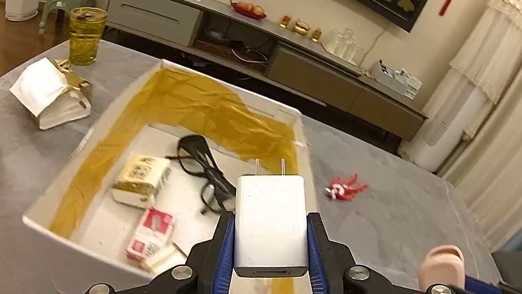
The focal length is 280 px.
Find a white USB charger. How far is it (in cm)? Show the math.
Position in the image: (271, 226)
Endpoints: (234, 226), (306, 226)
Apparent span = 306 - 234 = 72 px
Physical span ≈ 2.9 cm
Depth = focal length · physical span / apparent span = 280 · 2.9 / 72 = 11.3 cm
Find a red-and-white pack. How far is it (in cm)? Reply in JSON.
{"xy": [150, 235], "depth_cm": 27.1}
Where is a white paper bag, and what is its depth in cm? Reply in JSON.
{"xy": [51, 94], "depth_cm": 30.4}
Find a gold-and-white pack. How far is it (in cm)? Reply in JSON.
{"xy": [141, 180], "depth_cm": 30.1}
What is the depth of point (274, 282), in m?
0.281
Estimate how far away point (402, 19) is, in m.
1.630
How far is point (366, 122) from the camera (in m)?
1.913
